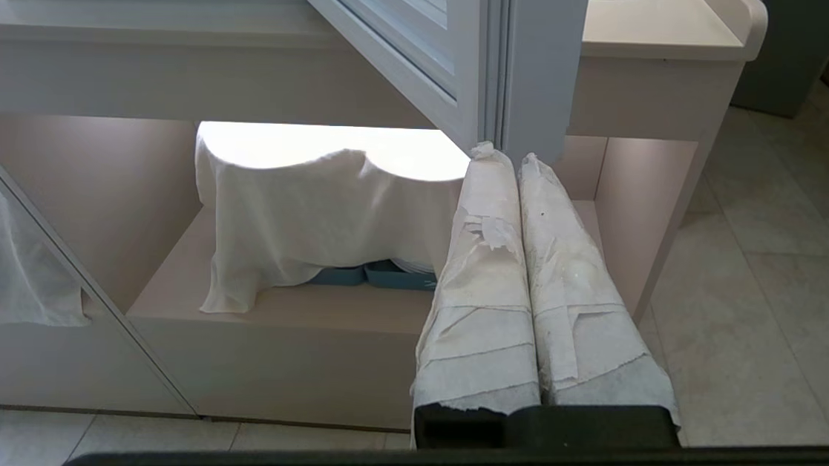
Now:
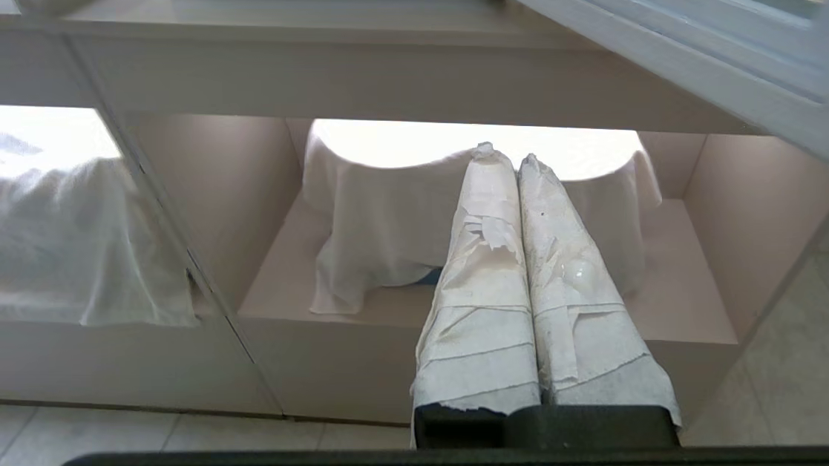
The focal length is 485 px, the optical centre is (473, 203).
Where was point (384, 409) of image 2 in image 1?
[293, 409]
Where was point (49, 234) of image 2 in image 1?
out of view
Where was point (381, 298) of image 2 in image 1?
[272, 298]
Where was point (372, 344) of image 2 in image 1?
[264, 344]
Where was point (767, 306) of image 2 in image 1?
[639, 305]
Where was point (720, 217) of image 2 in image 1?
[614, 217]
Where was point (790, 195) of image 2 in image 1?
[651, 195]
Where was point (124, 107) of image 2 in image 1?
out of view
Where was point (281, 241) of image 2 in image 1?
[185, 241]
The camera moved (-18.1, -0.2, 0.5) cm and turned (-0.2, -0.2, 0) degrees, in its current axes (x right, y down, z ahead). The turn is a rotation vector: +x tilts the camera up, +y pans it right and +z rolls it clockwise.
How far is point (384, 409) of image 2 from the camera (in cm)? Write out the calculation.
In image 1: (293, 409)
Lens distortion: small
With the camera's turn undone = (293, 409) rotated by (0.2, 0.2, 0) degrees = (295, 407)
Parallax in x = 295 - 384 = -89 px
Pixels from centre = 295 - 473 = -178 px
Depth = (focal length · move right - pixels from centre · move ahead) / parallax = (485 · (-18.1) - (-178) · 0.5) / (-89) = (-8778.5 - (-89)) / (-89) = -8689.5 / (-89) = 97.6 cm
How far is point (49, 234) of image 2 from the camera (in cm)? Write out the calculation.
In image 1: out of view, so can't triangulate
Depth ≈ 78.5 cm
